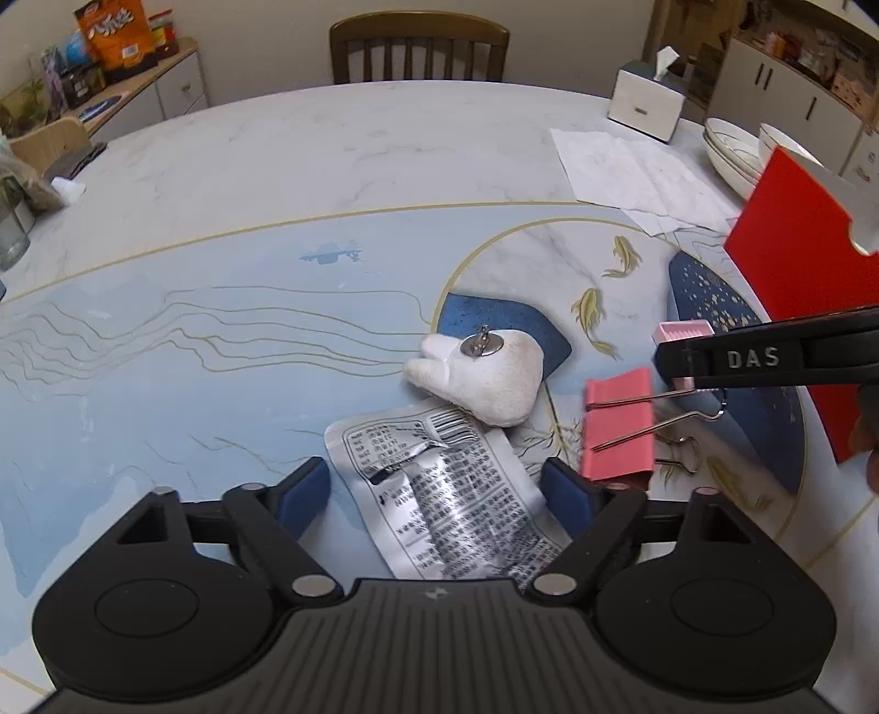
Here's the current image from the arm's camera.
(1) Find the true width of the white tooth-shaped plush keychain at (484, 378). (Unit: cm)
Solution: Around 3.6 cm.
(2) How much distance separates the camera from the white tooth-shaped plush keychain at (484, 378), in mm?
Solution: Around 157 mm.
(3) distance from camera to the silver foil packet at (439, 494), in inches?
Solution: Around 5.7 in.
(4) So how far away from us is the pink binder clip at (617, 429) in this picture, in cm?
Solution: Around 15.9 cm.
